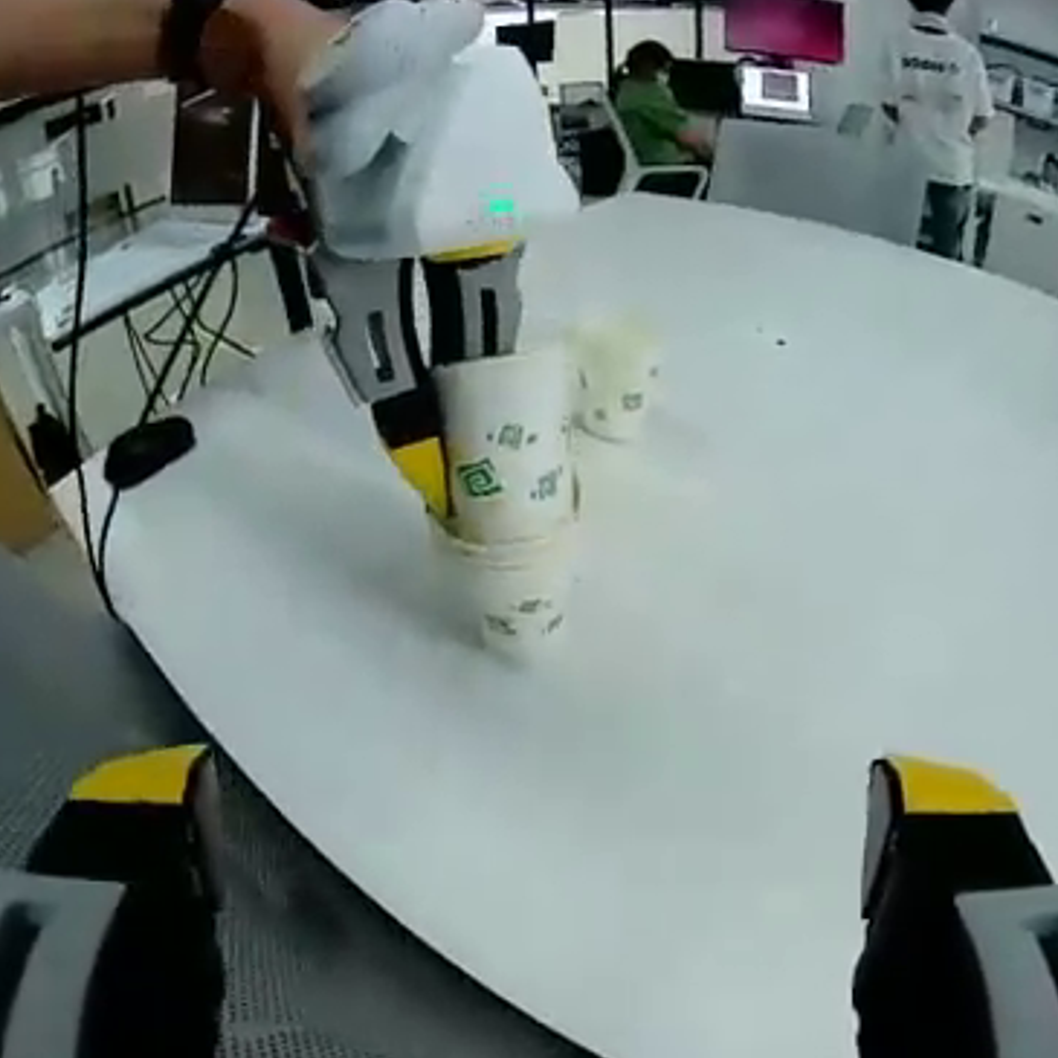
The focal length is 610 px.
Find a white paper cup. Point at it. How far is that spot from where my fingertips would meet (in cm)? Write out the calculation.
Where the fingertips would meet: pixel (592, 709), depth ~ 12.8 cm
White paper cup: pixel (500, 404), depth ~ 23.4 cm
Ahead = object depth - fingertip depth = 23.4 - 12.8 = 10.6 cm
Right of the fingertips ~ -2.7 cm
Down from the fingertips ~ -7.7 cm
Straight-line distance = sqrt(ahead**2 + right**2 + down**2) = sqrt(10.6**2 + (-2.7)**2 + (-7.7)**2) = 13.4 cm
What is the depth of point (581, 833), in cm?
23.6
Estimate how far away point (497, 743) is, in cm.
27.7
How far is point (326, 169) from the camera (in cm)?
13.3
